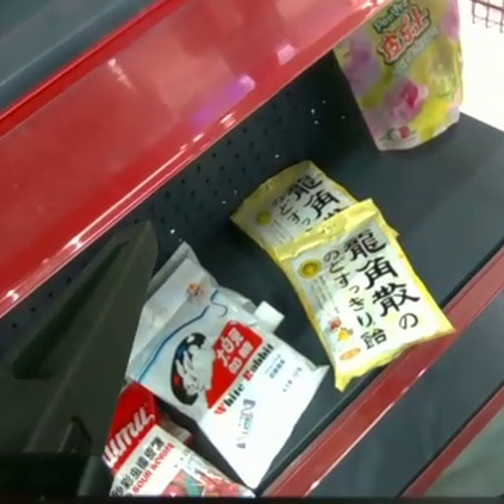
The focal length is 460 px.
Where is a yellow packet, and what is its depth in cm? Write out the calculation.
Position in the image: (375, 314)
Edges: (310, 317), (409, 264)
Size in the image = √((409 - 310)² + (317 - 264)²) = 112 px
Real size ≈ 12.2 cm
Distance from the camera = focal length · real size / size in the image = 460 · 12.2 / 112 = 50.1 cm
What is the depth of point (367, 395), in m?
0.476
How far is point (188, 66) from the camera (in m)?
0.136
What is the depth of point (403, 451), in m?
0.798
